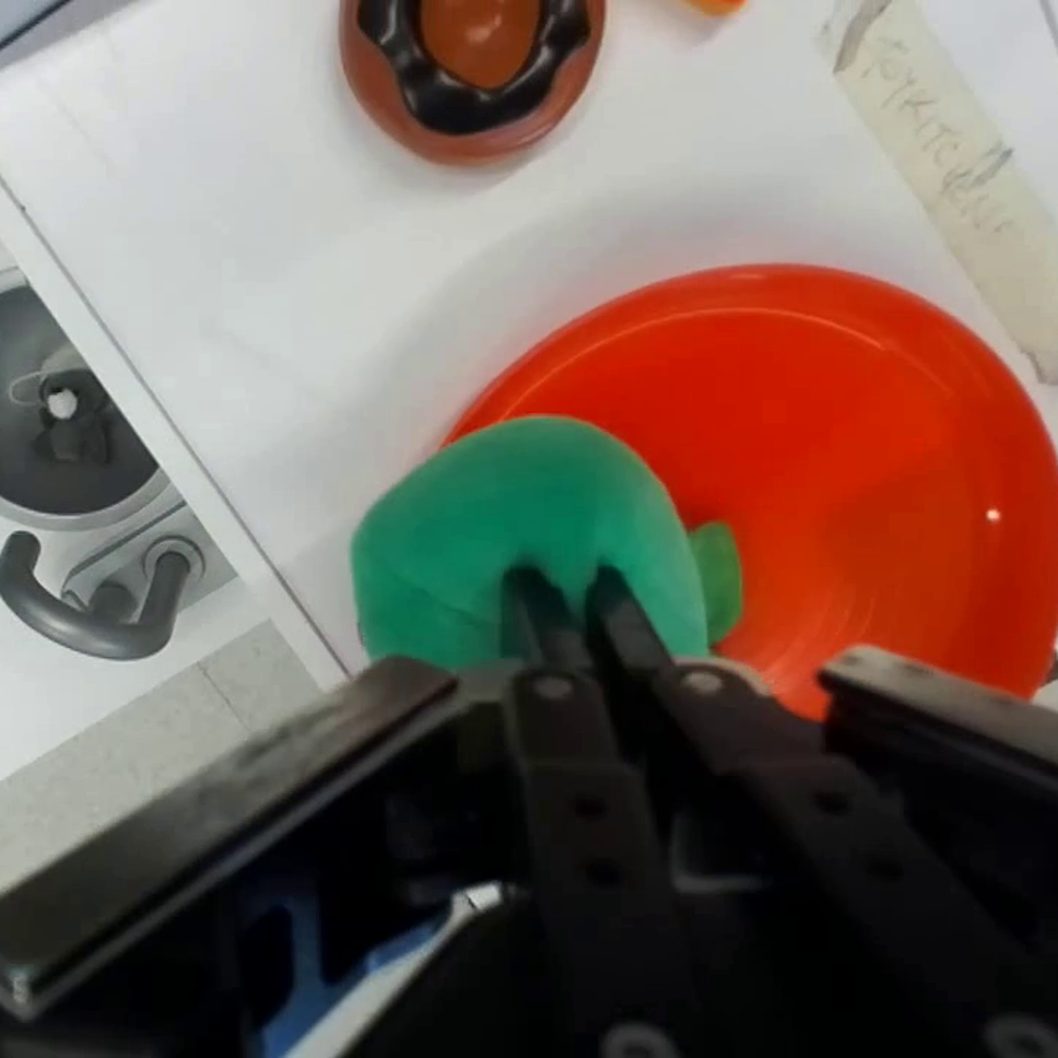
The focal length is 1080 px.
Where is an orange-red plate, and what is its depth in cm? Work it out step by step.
Pixel: (917, 469)
Endpoints: (738, 566), (940, 310)
Span in pixels = √((940 − 738)² + (566 − 310)²) = 326 px
Real span ≈ 8.3 cm
Distance = focal length × real span / span in pixels = 1080 × 8.3 / 326 = 27.5 cm
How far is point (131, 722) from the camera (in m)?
1.211
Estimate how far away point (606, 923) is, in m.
0.082
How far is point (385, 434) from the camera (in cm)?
28.8
